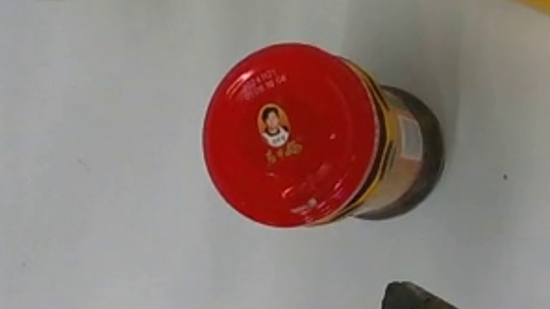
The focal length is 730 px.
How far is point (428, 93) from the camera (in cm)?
36.1
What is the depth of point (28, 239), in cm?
49.6
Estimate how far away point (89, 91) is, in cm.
46.9
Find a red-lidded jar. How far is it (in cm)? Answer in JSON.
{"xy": [312, 143], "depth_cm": 25.1}
